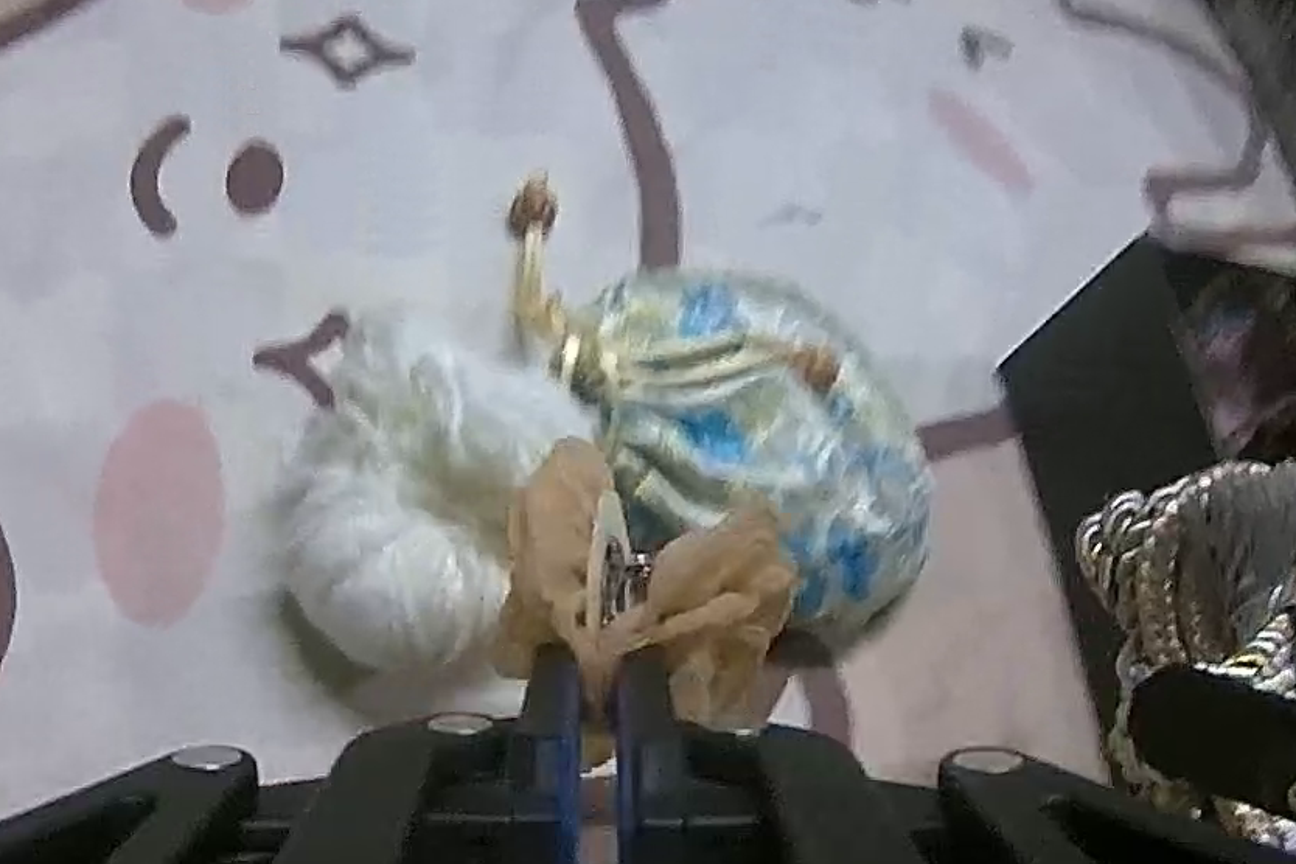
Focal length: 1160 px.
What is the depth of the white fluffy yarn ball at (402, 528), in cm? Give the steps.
True size ≈ 6.3 cm
Edge pixels: (345, 655), (481, 357)
Size in the image = √((481 - 345)² + (655 - 357)²) = 328 px
Depth = focal length · true size / size in the image = 1160 · 6.3 / 328 = 22.3 cm
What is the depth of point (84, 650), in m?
0.214
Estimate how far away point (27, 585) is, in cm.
21.6
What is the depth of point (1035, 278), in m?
0.361
